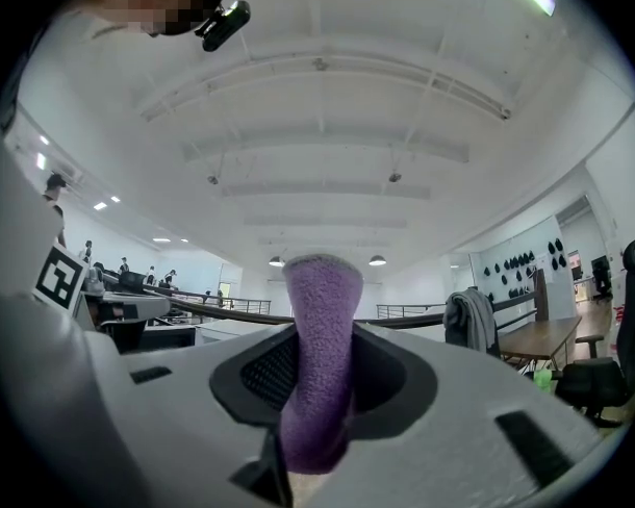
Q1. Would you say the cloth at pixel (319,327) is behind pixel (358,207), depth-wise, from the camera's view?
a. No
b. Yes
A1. a

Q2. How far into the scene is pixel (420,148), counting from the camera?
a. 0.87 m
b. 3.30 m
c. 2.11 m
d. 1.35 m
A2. c

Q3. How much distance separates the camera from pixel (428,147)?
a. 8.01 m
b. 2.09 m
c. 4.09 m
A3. b

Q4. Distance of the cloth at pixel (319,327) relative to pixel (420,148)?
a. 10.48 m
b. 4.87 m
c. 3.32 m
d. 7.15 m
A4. c

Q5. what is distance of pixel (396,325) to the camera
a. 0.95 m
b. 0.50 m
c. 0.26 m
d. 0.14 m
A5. a

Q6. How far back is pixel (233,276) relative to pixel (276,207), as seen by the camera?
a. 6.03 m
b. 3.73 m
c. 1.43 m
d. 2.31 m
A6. c

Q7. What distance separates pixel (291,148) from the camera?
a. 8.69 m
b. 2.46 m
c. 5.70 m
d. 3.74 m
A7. b

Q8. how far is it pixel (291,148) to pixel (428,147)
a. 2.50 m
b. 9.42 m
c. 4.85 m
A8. a

